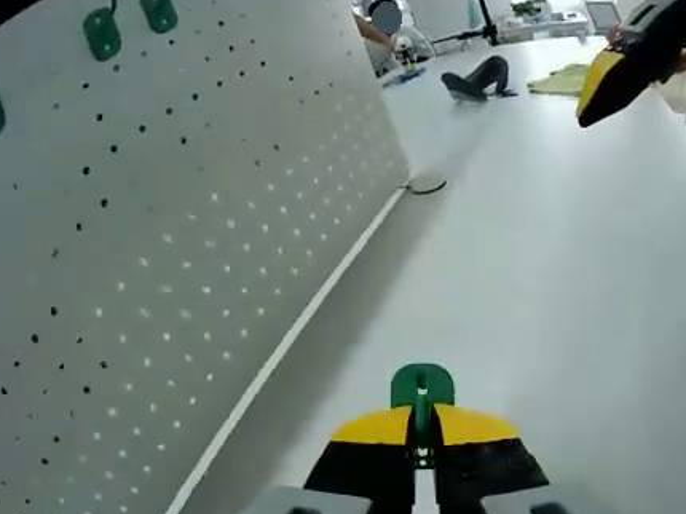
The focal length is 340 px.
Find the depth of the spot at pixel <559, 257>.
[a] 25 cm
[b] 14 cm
[a]
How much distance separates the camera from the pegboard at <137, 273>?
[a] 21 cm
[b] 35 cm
[a]
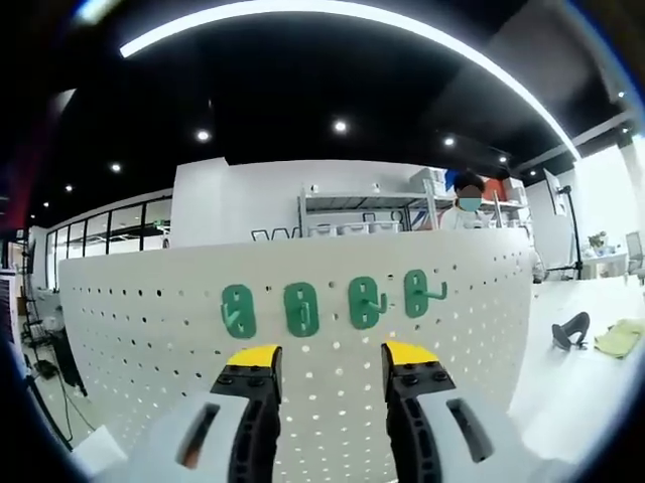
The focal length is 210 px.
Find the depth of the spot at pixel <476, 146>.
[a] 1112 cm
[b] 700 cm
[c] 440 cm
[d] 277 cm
[d]
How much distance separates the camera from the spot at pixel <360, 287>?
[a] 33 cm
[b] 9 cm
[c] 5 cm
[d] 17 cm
[d]
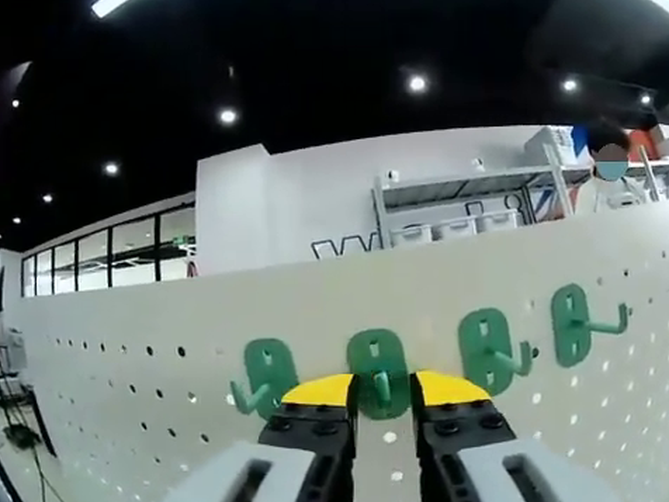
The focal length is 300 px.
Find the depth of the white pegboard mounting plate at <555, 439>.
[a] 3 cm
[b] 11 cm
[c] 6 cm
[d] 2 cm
[b]
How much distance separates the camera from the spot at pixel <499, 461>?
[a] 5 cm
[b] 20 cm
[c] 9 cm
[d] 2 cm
[a]
